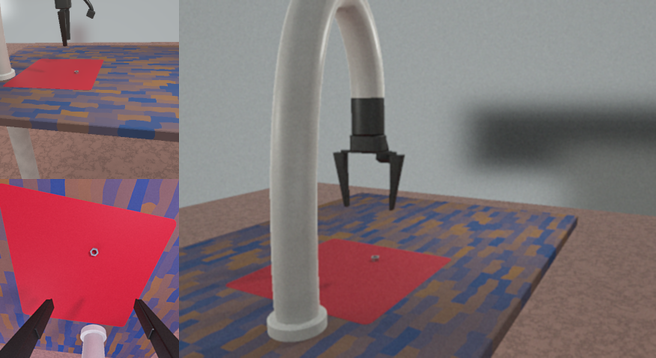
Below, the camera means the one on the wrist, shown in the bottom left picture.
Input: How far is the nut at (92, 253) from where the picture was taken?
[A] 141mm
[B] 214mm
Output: [B] 214mm
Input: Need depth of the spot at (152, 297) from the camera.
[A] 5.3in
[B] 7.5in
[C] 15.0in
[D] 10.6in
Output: [D] 10.6in
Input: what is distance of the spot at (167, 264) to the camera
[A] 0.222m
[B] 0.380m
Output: [A] 0.222m
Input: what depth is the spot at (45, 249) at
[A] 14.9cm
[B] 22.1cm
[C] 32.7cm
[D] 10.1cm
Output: [B] 22.1cm
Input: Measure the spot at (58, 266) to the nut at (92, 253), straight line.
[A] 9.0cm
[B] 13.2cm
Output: [A] 9.0cm
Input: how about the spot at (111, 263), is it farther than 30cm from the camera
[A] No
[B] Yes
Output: [A] No
